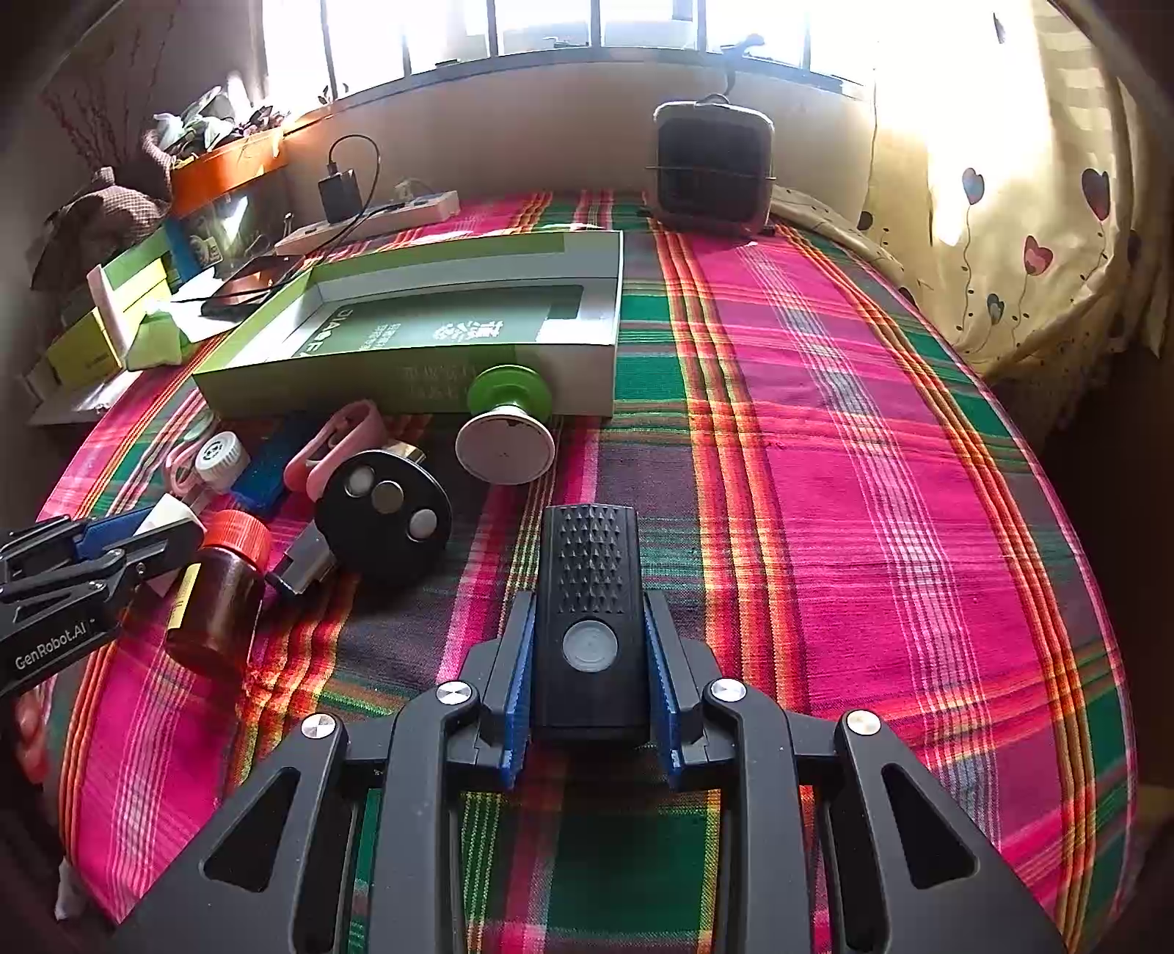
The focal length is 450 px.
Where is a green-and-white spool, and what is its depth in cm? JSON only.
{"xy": [503, 445], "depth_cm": 14.9}
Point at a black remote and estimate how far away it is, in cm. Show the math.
Pixel: (588, 624)
Edges: (535, 621), (642, 624)
Apparent span = sqrt((642 - 535)^2 + (624 - 621)^2) = 107 px
Physical span: about 2.6 cm
Distance from the camera = focal length * physical span / apparent span = 450 * 2.6 / 107 = 10.9 cm
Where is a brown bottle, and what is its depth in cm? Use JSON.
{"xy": [221, 588], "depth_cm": 10.6}
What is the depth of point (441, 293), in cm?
27.8
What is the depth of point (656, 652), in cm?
9.0
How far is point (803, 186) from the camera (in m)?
0.454
